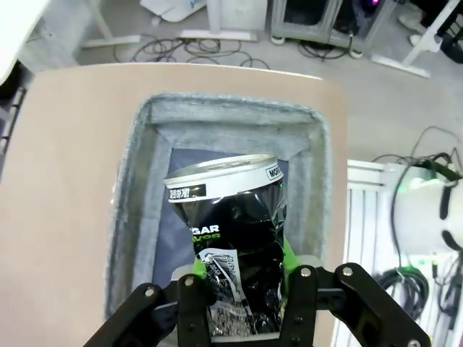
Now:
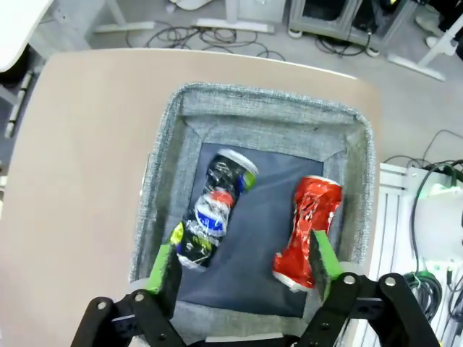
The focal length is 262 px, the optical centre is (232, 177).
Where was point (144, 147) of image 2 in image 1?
[120, 155]
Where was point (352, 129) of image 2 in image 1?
[312, 127]
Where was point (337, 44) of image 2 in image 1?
[320, 48]
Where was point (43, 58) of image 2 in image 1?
[34, 75]
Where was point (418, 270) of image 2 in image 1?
[401, 266]
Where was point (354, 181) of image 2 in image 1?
[316, 177]
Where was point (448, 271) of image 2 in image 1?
[434, 265]
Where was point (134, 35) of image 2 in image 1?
[121, 49]
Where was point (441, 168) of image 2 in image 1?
[421, 162]
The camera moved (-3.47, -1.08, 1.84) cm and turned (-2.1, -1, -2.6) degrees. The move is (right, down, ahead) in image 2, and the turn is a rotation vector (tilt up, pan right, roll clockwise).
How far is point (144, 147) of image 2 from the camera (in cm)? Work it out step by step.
In image 1: (120, 155)
Lens distortion: too large to triangulate
Depth by eye ≈ 34.1 cm
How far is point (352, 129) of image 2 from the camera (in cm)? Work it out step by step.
In image 1: (312, 127)
Lens distortion: too large to triangulate
Depth by eye ≈ 27.8 cm
